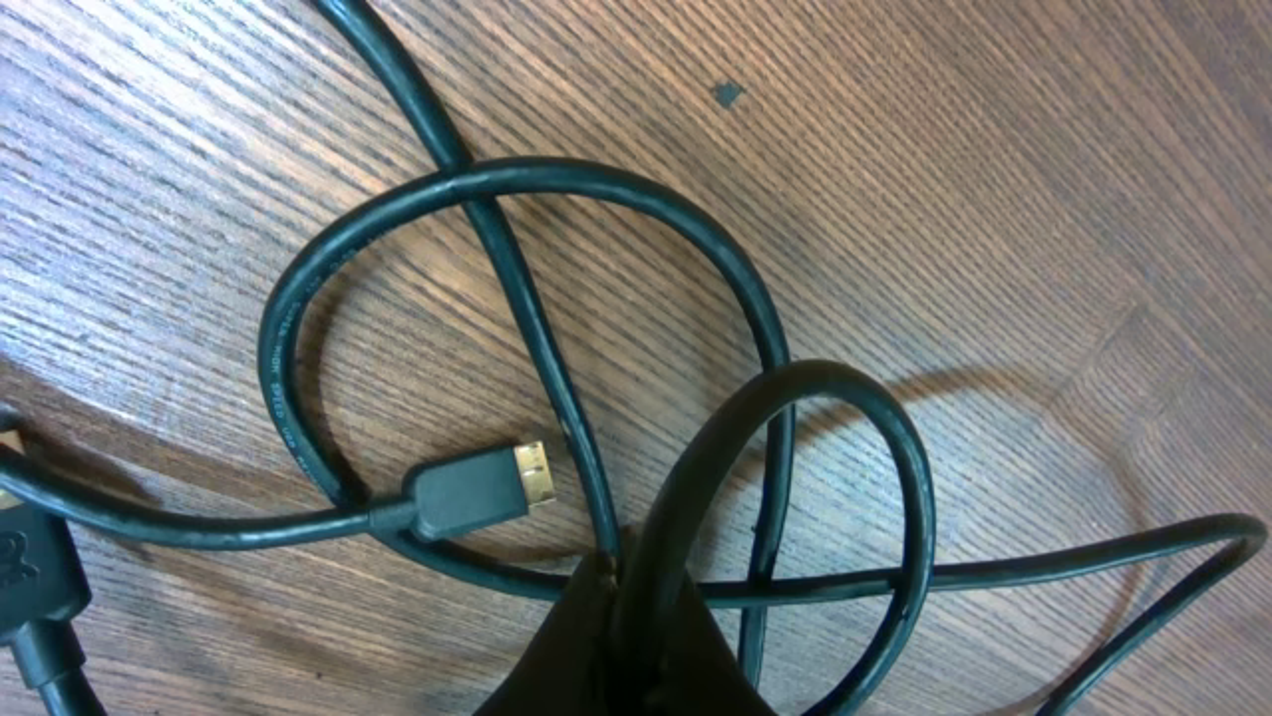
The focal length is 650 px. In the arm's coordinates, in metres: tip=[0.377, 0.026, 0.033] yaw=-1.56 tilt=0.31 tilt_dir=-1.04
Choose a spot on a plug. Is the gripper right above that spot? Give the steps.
Plug: at (474, 490)
Where the gripper would land: (580, 465)
Offset right in the picture ≈ -0.022 m
Offset up in the picture ≈ -0.001 m
Picture right, in the arm's axes = (cos(yaw), sin(yaw)) = (cos(-1.56), sin(-1.56)) = (0.011, -1.000)
Picture up, in the arm's axes = (-sin(yaw), cos(yaw)) = (1.000, 0.011)
Move = offset right × picture right + offset up × picture up = -0.022 × (0.011, -1.000) + (-0.001) × (1.000, 0.011) = (-0.001, 0.022) m
New position = tip + move = (0.377, 0.026) + (-0.001, 0.022) = (0.376, 0.048) m
Distance to move = √((-0.001)² + 0.022²) = 0.022 m
Lined up (within 0.02 m)? 0.022 ≥ 0.02, so no
